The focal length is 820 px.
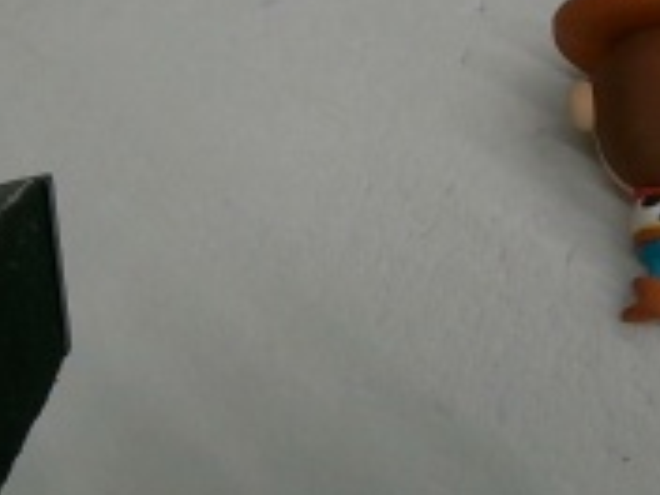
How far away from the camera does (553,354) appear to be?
0.524 feet

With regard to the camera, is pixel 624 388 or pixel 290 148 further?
pixel 290 148

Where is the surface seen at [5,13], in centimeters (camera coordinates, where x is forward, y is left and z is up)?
(21.1, 8.7, 6.3)

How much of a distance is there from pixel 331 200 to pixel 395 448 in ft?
0.184

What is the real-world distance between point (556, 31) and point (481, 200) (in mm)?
42

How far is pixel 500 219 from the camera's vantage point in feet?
0.578

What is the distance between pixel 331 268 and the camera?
171 mm

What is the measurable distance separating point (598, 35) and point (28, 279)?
5.27 inches

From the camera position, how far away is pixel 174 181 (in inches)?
7.16

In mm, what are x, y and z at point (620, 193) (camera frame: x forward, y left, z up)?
(179, -63, 12)

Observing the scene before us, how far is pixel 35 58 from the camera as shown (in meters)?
0.202

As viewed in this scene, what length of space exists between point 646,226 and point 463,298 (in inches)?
1.52

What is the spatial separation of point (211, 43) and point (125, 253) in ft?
0.214

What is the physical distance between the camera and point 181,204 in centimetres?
17.9

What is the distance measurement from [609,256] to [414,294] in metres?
0.041

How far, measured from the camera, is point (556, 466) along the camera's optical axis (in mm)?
149

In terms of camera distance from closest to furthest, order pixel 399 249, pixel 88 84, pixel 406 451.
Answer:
pixel 406 451
pixel 399 249
pixel 88 84

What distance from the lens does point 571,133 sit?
188 mm

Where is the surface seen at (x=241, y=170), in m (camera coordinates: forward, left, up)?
(0.184, 0.020, 0.018)

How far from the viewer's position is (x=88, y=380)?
159 millimetres

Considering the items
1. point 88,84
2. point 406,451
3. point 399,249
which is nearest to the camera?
point 406,451

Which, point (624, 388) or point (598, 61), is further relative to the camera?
point (598, 61)

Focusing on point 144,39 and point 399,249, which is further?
point 144,39
